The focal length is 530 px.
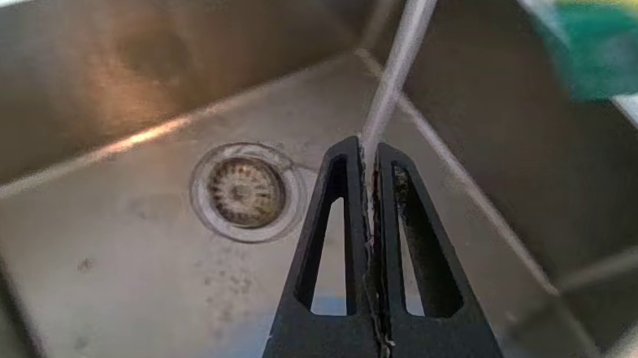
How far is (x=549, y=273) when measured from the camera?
1.878 feet

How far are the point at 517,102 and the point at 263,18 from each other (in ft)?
0.843

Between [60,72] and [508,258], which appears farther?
[508,258]

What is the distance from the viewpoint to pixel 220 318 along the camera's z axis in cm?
47.7

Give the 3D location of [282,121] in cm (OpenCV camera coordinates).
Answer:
(-4.0, -6.4, 58.4)

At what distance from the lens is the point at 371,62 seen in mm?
641

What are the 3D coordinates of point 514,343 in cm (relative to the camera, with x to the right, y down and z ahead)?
(19.5, 16.4, 52.5)

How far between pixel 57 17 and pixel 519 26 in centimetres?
38.2

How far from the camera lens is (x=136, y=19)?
38.8 centimetres

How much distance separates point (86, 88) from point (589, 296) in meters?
0.510

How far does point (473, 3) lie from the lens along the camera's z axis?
19.97 inches

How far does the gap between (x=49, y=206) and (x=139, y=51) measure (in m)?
0.174

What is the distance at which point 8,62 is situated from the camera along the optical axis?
0.351 meters

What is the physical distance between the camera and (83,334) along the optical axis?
444 mm

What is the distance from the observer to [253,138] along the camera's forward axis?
1.859 feet

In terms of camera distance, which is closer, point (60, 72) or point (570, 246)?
point (60, 72)

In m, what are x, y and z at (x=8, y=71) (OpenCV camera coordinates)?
(-0.215, -0.074, 0.359)

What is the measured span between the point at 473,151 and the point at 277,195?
22.4 cm

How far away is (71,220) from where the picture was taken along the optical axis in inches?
18.90

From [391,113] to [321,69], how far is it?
10.0cm
